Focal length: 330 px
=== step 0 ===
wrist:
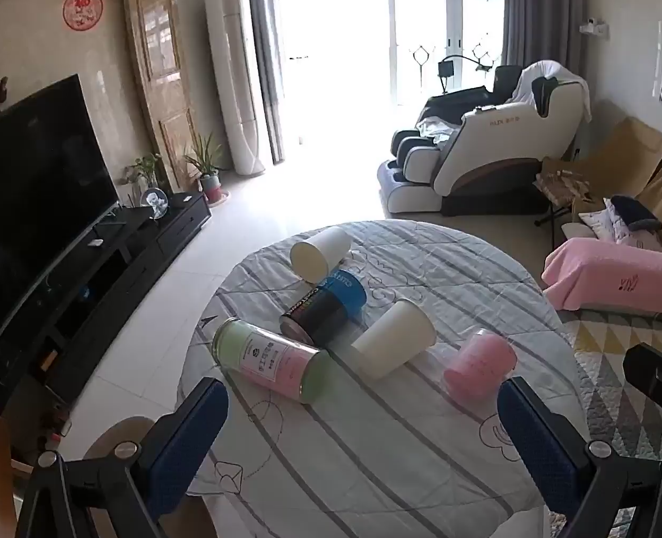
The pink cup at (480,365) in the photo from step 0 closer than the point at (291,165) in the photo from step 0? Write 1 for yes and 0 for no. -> 1
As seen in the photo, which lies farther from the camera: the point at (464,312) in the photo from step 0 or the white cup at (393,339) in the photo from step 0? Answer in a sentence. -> Comparing how far the point at (464,312) in the photo from step 0 and the white cup at (393,339) in the photo from step 0 are from the camera, the farther is the point at (464,312) in the photo from step 0.
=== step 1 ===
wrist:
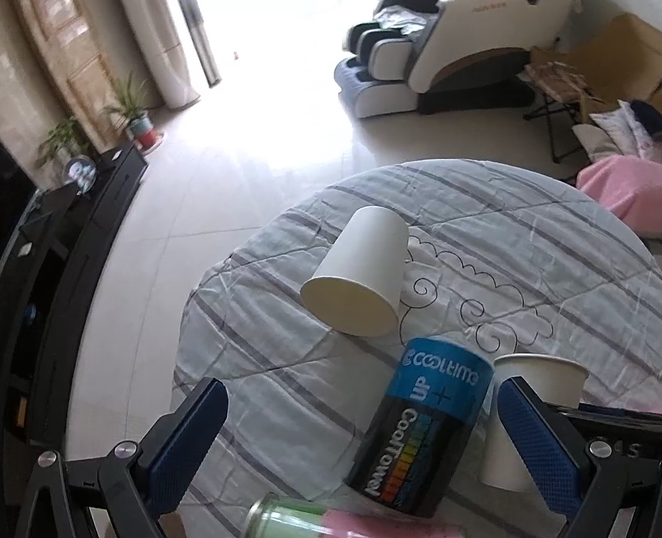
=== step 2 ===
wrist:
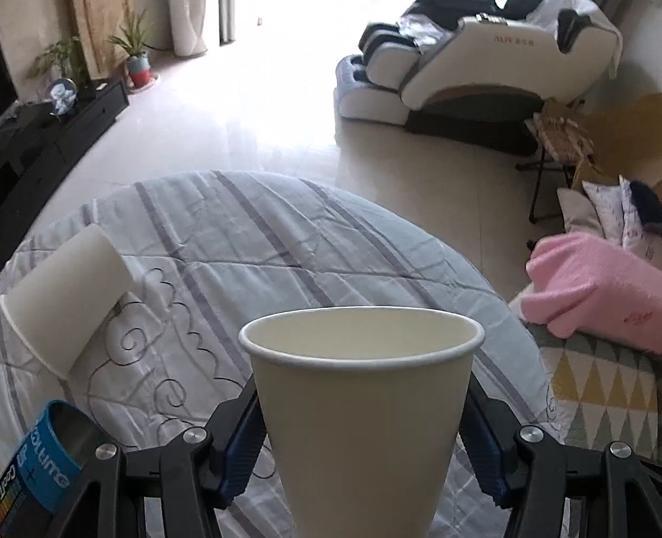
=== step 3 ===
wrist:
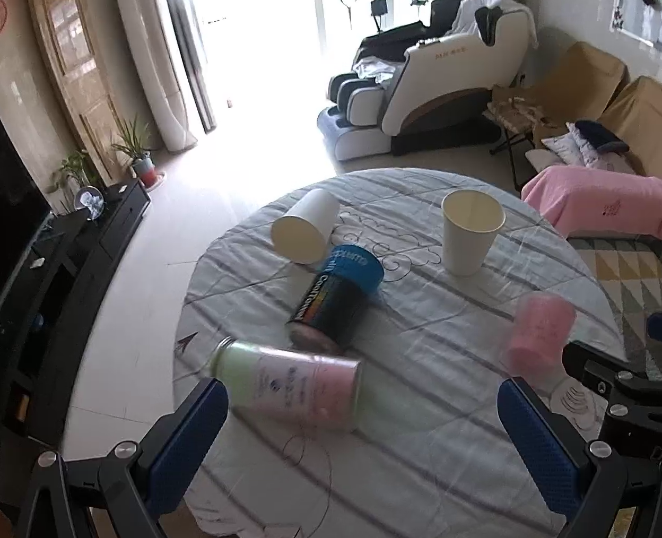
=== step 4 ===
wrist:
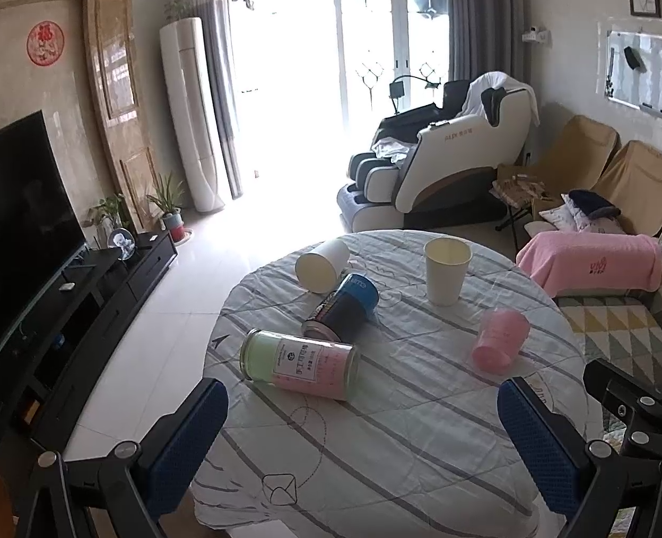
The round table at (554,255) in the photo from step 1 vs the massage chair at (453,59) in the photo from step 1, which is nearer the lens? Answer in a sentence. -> When the round table at (554,255) in the photo from step 1 and the massage chair at (453,59) in the photo from step 1 are compared by distance to the camera, the closer is the round table.
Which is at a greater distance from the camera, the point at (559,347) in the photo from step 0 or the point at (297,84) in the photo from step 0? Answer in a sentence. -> Of the point at (559,347) in the photo from step 0 and the point at (297,84) in the photo from step 0, the more remote from the camera is the point at (297,84) in the photo from step 0.
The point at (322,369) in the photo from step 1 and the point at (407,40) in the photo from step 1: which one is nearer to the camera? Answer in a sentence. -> Between the point at (322,369) in the photo from step 1 and the point at (407,40) in the photo from step 1, the one that comes first in depth is the point at (322,369) in the photo from step 1.
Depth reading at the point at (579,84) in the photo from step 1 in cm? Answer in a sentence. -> The distance from the camera to the point at (579,84) in the photo from step 1 comes out to 106.7 cm.
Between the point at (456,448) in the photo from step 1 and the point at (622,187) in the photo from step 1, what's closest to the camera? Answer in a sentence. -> The nearer to the camera, of the point at (456,448) in the photo from step 1 and the point at (622,187) in the photo from step 1, is the point at (456,448) in the photo from step 1.
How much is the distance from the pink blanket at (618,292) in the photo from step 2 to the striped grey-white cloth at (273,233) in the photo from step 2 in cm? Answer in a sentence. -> The real-world distance between the pink blanket at (618,292) in the photo from step 2 and the striped grey-white cloth at (273,233) in the photo from step 2 is approximately 64.6 cm.
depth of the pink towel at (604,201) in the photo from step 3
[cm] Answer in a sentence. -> The camera is separated from the pink towel at (604,201) in the photo from step 3 by 69.6 cm.
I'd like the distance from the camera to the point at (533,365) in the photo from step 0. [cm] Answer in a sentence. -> The point at (533,365) in the photo from step 0 appears at a camera distance of 35.2 cm.
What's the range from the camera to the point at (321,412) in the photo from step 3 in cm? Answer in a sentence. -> The depth of the point at (321,412) in the photo from step 3 is 24.5 cm.
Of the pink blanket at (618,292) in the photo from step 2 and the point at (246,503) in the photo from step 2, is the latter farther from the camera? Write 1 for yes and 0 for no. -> 0
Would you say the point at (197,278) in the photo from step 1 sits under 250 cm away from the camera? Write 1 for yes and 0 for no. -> 1
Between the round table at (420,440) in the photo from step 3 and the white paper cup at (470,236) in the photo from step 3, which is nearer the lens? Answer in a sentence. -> Looking at the white paper cup at (470,236) in the photo from step 3 and the round table at (420,440) in the photo from step 3, what sits nearer the lens is the round table.
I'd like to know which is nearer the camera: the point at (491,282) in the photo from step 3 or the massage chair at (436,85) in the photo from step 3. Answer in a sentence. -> Of the point at (491,282) in the photo from step 3 and the massage chair at (436,85) in the photo from step 3, the shallower in depth is the point at (491,282) in the photo from step 3.
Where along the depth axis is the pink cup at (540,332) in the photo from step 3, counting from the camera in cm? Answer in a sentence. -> From where the picture was taken, the pink cup at (540,332) in the photo from step 3 is about 25.7 cm away.
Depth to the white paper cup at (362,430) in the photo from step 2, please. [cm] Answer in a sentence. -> The distance from the camera to the white paper cup at (362,430) in the photo from step 2 comes out to 6.6 cm.
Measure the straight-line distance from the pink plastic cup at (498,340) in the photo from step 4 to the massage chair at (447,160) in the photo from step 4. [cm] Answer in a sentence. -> Measured point to point, the pink plastic cup at (498,340) in the photo from step 4 and the massage chair at (447,160) in the photo from step 4 are 165.3 cm apart.
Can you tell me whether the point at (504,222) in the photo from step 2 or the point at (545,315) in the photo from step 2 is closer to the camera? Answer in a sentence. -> Of the two, the point at (504,222) in the photo from step 2 and the point at (545,315) in the photo from step 2, the one nearest the camera is the point at (545,315) in the photo from step 2.
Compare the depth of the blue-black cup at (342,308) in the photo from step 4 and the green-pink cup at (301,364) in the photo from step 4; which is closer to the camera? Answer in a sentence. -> Between the blue-black cup at (342,308) in the photo from step 4 and the green-pink cup at (301,364) in the photo from step 4, the lens is nearest to the green-pink cup.
